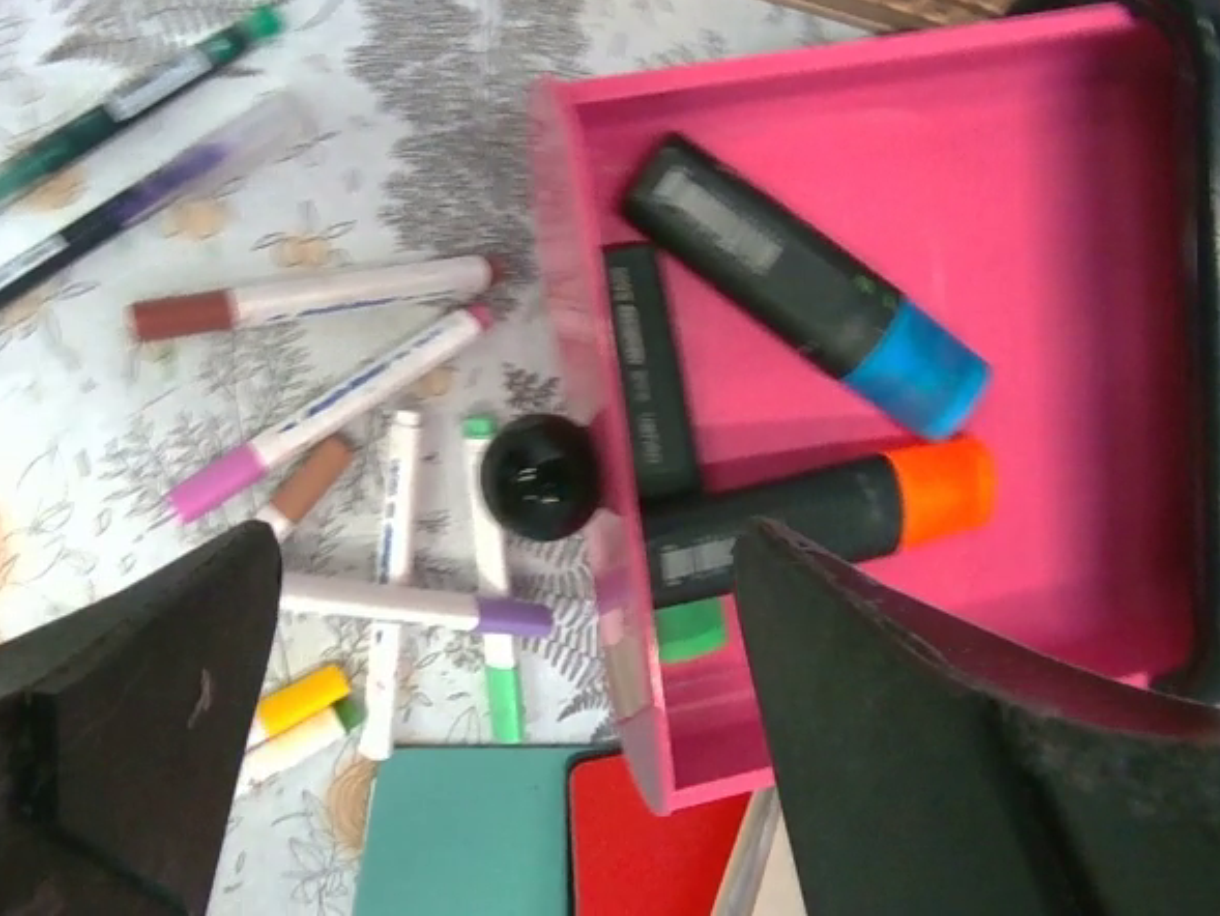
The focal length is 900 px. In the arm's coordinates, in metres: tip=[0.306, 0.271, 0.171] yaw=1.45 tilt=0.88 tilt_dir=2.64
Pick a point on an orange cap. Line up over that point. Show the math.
Orange cap: pixel (943, 492)
Where the gripper would land: (313, 449)
Offset right in the image ~ 0.134 m
Offset up in the image ~ -0.005 m
Image right, in the arm's axes = (cos(yaw), sin(yaw)) = (cos(1.45), sin(1.45)) = (0.121, 0.993)
Image up, in the arm's axes = (-sin(yaw), cos(yaw)) = (-0.993, 0.121)
Move = offset right * image right + offset up * image up = 0.134 * (0.121, 0.993) + (-0.005) * (-0.993, 0.121) = (0.021, 0.132) m
Goal = tip + move = (0.306, 0.271) + (0.021, 0.132) = (0.327, 0.403) m
Distance to move = sqrt(0.021**2 + 0.132**2) = 0.134 m
Lined up before moving (within 0.02 m)? 0.134 >= 0.02, so no
